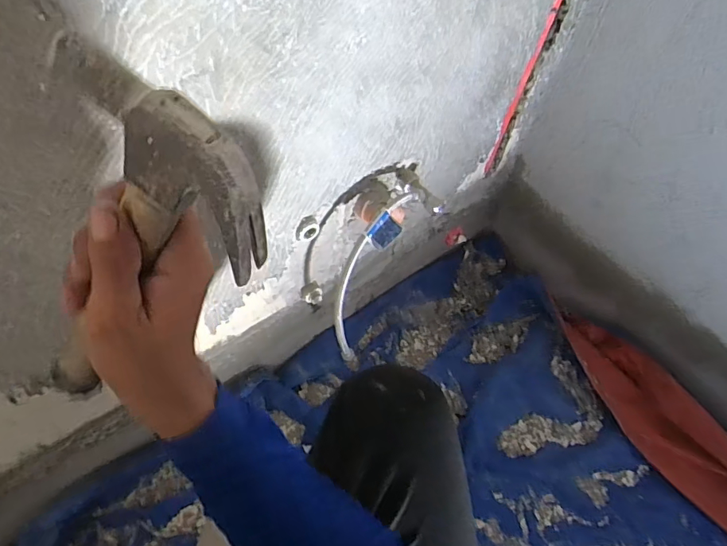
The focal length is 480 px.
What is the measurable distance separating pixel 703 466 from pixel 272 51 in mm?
1135

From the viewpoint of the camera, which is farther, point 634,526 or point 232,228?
point 634,526

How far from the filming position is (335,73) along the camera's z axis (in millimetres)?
571

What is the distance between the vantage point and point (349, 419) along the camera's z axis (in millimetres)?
469

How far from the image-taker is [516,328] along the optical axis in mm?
1149

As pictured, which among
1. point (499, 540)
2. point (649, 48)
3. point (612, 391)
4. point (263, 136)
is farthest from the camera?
point (612, 391)

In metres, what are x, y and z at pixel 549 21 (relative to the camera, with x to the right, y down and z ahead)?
(0.309, -0.419, 0.806)

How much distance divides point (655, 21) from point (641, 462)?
85.3 centimetres

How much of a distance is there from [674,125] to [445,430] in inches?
26.99

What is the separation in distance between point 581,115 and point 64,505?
1.17 metres

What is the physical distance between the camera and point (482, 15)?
2.208 feet

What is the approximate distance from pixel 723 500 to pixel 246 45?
1202 millimetres

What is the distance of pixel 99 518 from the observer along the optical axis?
0.86 meters

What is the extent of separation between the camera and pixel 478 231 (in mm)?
1228

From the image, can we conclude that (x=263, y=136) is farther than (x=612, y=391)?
No

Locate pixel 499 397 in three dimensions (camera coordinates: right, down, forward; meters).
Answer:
(0.304, 0.278, 1.081)

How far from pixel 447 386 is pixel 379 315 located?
0.22 metres

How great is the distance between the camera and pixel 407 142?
0.78 m

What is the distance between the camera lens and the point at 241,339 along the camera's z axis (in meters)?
0.85

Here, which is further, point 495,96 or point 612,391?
point 612,391

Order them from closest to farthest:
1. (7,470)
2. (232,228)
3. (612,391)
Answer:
(232,228)
(7,470)
(612,391)

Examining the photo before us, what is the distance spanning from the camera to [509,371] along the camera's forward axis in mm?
1118

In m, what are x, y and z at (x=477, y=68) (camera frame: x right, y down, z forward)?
(0.178, -0.318, 0.756)
